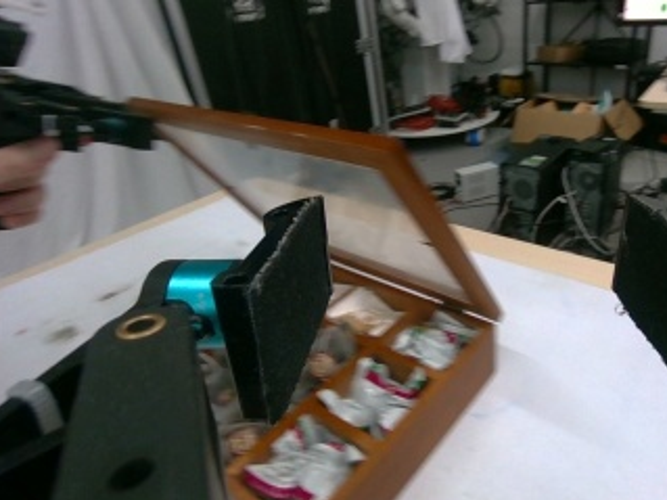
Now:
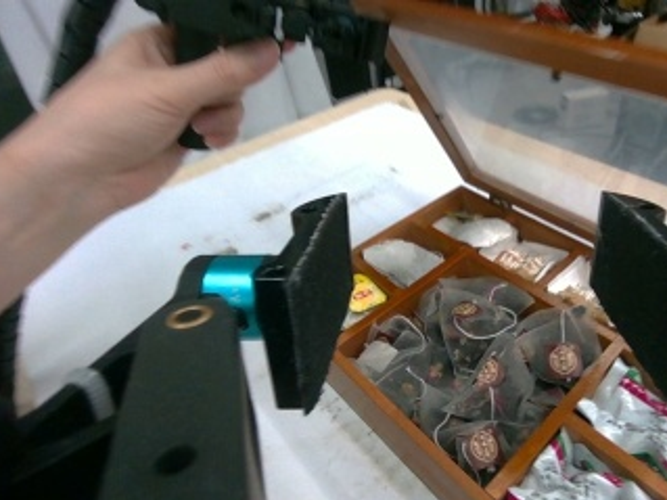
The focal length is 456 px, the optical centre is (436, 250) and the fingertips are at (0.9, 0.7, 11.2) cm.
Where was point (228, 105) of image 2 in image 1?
[22, 191]
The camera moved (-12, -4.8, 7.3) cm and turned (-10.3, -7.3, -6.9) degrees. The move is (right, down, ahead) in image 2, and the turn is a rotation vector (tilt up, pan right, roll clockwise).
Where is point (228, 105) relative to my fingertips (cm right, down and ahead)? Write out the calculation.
Same point in image 1: (22, 191)
Lens distortion: small
With the camera's turn undone = (22, 191) rotated by (10.3, 7.3, 6.9) degrees = (115, 71)
Disparity in x = 115 - 228 = -113 px
Pixels from centre = 115 - 436 = -321 px
Depth = (focal length * move right - pixels from centre * move ahead) / disparity = (456 * (-12) - (-321) * 7.3) / (-113) = (-5472 - (-2343.3)) / (-113) = -3128.7 / (-113) = 27.7 cm
Right of the camera = (x - centre x) * depth / focal length = (228 - 436) * 27.7 / 456 = -12.6 cm
Down from the camera = (y - centre y) * depth / focal length = (105 - 250) * 27.7 / 456 = -8.8 cm
From the fingertips = (right, down, depth) - fingertips = (-12.6, -8.8, 27.7) - (0.9, 0.7, 11.2) = (-13.5, -9.5, 16.5) cm
Between the fingers? no
